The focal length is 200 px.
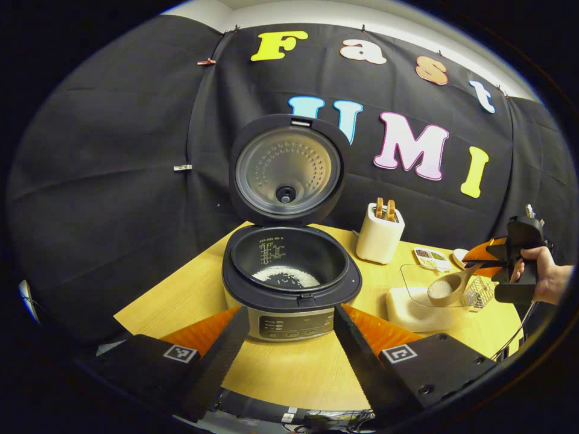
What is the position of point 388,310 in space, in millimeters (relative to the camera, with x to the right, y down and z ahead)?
(227, 242, 352)

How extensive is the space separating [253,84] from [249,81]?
0.036 m

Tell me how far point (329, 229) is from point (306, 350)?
60.6cm

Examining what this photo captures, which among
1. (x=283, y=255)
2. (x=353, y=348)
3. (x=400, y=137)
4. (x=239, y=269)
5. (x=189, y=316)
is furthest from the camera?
(x=400, y=137)

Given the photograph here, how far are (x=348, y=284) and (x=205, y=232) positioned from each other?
35.06 inches

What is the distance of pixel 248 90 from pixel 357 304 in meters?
1.100

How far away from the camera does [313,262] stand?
420 mm

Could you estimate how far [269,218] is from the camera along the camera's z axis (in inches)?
16.19

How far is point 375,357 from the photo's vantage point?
62 mm

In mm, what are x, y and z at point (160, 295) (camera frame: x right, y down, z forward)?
(-293, 199, 328)

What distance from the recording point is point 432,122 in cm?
62.2

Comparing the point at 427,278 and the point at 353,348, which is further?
the point at 427,278

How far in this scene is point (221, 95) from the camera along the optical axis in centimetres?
77.9

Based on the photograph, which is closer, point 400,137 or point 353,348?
point 353,348

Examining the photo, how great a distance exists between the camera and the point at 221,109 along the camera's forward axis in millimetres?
811

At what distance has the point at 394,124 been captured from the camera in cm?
68.2

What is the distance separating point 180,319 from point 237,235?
0.769 feet

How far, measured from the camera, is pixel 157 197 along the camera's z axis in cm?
72.6

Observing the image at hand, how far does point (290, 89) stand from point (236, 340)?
3.293ft

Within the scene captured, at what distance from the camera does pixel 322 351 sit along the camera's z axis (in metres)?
0.265

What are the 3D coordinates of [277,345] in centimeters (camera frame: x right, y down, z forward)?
(-2.3, 26.1, 27.5)

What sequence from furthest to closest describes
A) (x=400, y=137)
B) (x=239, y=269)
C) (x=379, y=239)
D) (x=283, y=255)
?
(x=400, y=137), (x=379, y=239), (x=283, y=255), (x=239, y=269)

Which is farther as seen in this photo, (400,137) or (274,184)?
(400,137)
